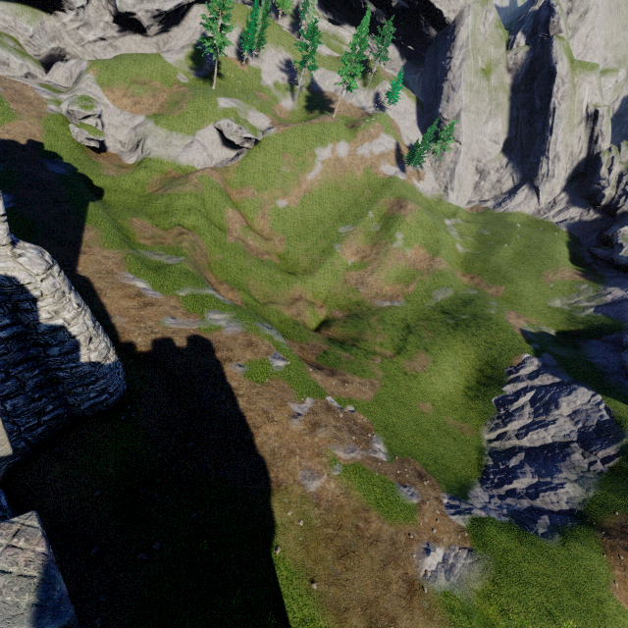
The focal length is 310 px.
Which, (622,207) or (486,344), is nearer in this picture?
(486,344)

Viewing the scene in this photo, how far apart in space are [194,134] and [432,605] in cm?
6007

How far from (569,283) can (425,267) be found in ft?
77.0

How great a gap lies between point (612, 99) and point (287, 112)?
79.6m

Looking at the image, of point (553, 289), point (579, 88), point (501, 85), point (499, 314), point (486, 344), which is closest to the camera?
point (486, 344)

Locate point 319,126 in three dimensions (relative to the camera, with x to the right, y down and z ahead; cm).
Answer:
(101, -3503, 5853)

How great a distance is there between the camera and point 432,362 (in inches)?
1460

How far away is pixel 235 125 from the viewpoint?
49531 mm

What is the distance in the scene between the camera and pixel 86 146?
43406mm

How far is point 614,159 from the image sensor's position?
5878 cm

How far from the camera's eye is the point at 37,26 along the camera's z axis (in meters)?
48.8

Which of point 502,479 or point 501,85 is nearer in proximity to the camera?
point 502,479

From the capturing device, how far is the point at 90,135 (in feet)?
138

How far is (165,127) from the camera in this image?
48.2 m

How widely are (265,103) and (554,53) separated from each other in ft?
188

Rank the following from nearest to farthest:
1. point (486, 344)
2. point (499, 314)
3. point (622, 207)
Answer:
point (486, 344)
point (499, 314)
point (622, 207)

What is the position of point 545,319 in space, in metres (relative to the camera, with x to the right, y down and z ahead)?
(33.60, 0.78, 45.66)

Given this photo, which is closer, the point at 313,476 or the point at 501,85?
the point at 313,476

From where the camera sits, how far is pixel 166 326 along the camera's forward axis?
81.2 ft

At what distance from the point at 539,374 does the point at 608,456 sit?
10.1 meters

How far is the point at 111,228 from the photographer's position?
32031mm

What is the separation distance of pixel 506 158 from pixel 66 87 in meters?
82.8

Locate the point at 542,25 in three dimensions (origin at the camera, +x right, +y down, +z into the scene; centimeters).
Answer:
(4686, -5936, 6450)
